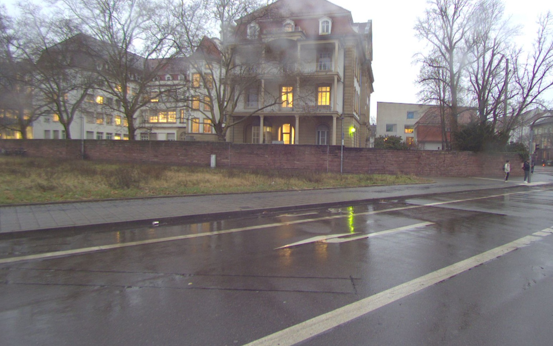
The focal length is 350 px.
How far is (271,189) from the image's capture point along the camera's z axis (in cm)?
1416

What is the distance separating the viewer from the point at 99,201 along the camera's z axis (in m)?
10.1

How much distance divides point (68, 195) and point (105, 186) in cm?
183

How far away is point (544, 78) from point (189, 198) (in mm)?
34842

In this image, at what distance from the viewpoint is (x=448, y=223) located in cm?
855

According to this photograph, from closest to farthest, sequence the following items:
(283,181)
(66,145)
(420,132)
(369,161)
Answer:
(283,181) < (369,161) < (66,145) < (420,132)

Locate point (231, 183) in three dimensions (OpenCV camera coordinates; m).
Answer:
(-1.87, 0.41, 14.94)

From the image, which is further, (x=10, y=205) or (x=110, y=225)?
(x=10, y=205)

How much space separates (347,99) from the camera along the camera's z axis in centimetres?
4205

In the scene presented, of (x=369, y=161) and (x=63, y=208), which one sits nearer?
(x=63, y=208)

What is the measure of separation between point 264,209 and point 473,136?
2781 cm

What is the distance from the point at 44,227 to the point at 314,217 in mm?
5953

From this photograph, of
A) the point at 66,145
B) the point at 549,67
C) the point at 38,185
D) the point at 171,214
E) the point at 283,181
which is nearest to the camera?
the point at 171,214

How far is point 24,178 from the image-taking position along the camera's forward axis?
1273 centimetres

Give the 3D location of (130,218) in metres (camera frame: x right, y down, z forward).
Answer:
(-3.29, 0.99, 8.21)

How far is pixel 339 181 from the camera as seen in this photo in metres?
18.5

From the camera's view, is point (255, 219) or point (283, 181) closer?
point (255, 219)

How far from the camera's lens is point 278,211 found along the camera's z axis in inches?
414

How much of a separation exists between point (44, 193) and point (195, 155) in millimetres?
23886

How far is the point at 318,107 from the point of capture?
142 ft

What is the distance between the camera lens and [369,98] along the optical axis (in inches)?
2515

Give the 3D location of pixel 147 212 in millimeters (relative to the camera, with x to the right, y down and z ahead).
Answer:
(-3183, 934, 8991)

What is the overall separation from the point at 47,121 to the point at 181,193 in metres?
66.8
